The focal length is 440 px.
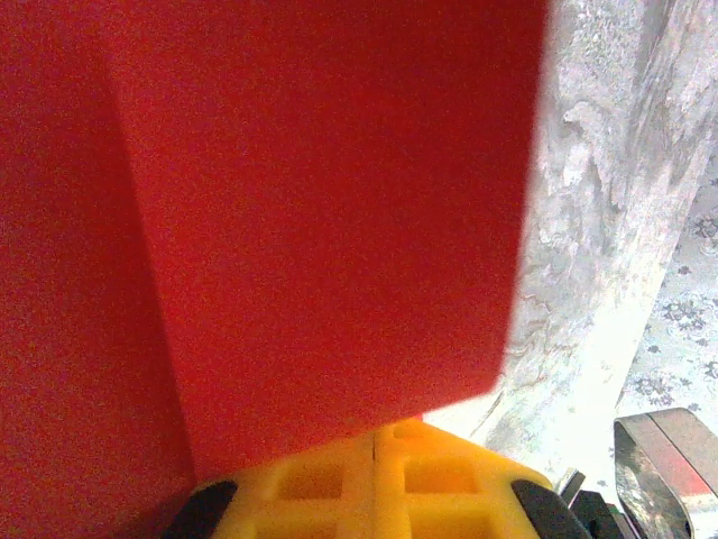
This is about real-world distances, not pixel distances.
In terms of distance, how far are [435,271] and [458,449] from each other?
3.1 cm

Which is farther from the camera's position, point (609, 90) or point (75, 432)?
point (609, 90)

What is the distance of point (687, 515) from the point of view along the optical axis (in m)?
0.122

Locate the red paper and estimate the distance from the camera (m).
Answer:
(314, 203), 0.060 m

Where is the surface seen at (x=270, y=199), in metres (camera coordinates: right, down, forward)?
(-0.012, -0.009, 0.055)

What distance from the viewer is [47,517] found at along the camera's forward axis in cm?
4.6

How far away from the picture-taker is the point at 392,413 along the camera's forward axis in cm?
8.1

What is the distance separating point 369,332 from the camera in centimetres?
7.2

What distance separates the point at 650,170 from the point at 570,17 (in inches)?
7.01

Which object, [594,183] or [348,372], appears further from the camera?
[594,183]

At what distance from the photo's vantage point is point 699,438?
0.140m

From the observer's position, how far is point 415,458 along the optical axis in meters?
0.070

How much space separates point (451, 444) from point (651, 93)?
0.198 metres

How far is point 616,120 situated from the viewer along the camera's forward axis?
0.167 m

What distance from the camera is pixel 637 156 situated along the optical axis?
21.2cm

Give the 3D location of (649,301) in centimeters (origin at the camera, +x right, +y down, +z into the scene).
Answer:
(30.6, 3.4, 46.9)

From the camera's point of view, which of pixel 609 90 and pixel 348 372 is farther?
pixel 609 90

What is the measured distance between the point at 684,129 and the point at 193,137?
0.351 meters
